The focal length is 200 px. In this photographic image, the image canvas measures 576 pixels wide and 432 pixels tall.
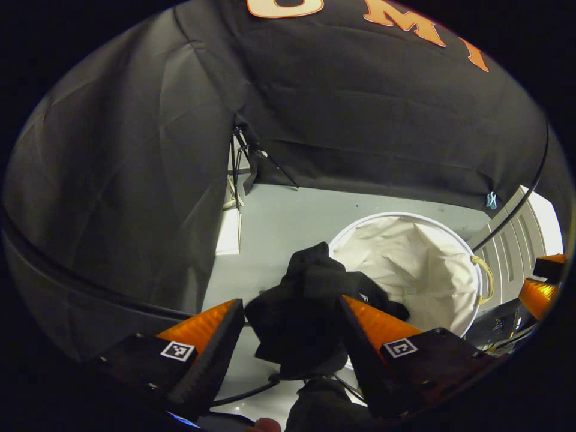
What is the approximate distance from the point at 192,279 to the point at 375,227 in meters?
0.666

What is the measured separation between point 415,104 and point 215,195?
0.943 metres

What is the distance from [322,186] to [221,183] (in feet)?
1.534

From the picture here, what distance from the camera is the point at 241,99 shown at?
2.112ft

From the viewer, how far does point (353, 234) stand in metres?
0.417

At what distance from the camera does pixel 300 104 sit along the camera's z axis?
2.109 feet

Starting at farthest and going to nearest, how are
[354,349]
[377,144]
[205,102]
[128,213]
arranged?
[377,144], [205,102], [128,213], [354,349]

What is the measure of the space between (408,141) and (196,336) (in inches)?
36.34

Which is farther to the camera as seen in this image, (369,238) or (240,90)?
(240,90)

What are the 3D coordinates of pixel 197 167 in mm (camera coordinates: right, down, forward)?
(-342, -209, 652)

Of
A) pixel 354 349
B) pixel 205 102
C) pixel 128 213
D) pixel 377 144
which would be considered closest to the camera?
pixel 354 349

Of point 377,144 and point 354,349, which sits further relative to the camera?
point 377,144

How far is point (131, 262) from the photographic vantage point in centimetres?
40.6

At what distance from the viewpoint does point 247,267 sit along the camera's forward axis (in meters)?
0.708

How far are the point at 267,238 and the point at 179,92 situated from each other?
0.748 m

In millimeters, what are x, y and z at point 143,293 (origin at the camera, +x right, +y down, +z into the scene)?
(-440, 265, 417)

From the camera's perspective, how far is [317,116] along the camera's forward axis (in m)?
0.671

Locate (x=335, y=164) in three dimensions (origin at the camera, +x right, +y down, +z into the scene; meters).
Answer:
(0.216, -0.268, 0.836)

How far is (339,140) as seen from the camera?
739 millimetres

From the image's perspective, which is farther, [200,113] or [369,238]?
[200,113]

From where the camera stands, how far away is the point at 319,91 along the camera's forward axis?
583 millimetres

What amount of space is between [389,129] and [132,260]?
1.058m

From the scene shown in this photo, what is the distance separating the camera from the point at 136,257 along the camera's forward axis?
42.9 centimetres
